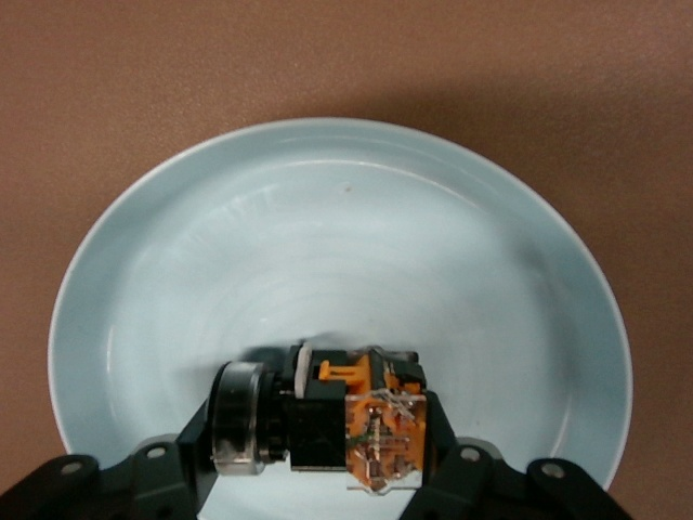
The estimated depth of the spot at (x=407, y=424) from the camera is 12.3 centimetres.
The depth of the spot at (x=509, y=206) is 12.3 centimetres.
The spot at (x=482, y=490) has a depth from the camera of 9.8 centimetres.
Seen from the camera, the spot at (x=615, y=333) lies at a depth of 12.5 centimetres.
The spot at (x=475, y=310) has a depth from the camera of 14.1 centimetres.
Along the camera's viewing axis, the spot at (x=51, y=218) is 14.4 centimetres out.
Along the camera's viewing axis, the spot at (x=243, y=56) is 12.6 centimetres out.
